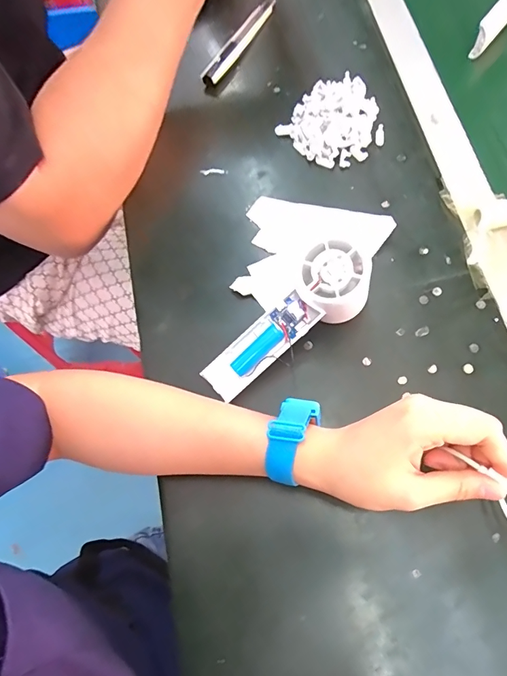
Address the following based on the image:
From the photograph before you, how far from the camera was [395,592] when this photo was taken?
24.8 centimetres

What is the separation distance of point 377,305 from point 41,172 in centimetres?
29.3

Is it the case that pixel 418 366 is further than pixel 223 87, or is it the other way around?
pixel 223 87

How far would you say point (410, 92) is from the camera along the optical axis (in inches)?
17.37

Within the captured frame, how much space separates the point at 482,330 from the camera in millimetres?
322

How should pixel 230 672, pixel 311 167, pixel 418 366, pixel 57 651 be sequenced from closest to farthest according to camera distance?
1. pixel 57 651
2. pixel 230 672
3. pixel 418 366
4. pixel 311 167

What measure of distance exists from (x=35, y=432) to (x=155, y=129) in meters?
0.304

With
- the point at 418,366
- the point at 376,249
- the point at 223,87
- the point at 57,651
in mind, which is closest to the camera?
the point at 57,651

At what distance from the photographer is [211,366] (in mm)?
331

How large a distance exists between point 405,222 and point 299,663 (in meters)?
0.367

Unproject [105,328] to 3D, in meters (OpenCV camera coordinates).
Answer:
(-0.211, -0.005, 0.629)

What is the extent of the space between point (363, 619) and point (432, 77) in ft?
1.711

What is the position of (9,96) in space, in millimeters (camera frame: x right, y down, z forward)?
(-172, -168, 347)

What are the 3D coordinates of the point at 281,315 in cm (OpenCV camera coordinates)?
(2.5, -1.5, 32.8)

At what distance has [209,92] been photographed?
1.608ft

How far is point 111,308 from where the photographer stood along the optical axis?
23.89 inches

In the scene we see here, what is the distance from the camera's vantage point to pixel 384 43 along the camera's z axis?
0.479m

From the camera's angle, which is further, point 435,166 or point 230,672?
point 435,166

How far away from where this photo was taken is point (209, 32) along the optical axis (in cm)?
55.9

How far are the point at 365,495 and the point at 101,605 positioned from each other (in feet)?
1.023

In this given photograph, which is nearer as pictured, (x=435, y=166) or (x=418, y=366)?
(x=418, y=366)

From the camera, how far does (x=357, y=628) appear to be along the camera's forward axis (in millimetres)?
242

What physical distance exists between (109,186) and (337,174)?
214mm
